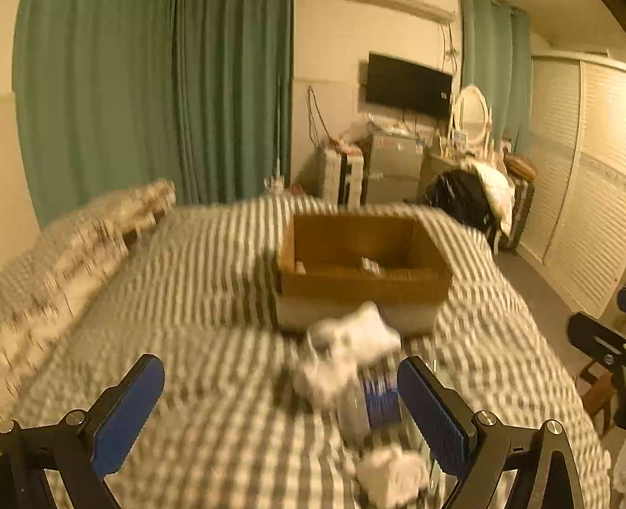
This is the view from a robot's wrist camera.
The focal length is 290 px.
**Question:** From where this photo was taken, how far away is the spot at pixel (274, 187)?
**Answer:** 1732 mm.

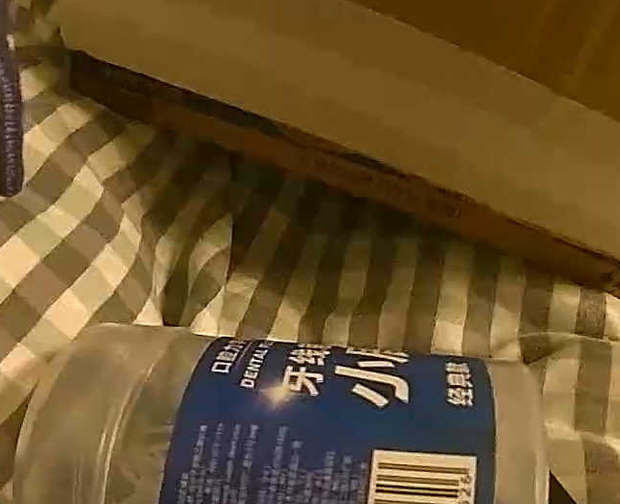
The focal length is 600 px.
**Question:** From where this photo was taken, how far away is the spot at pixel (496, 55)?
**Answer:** 130 mm.

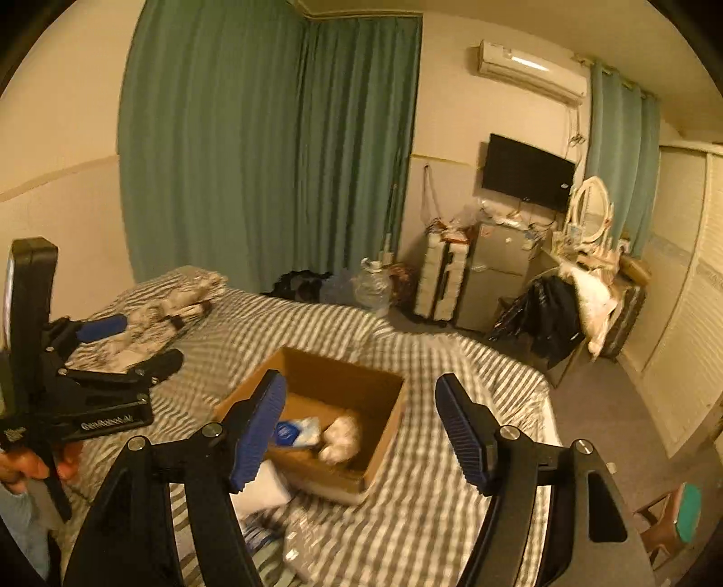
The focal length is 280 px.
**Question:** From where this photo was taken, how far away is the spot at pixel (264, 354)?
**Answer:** 528 mm.

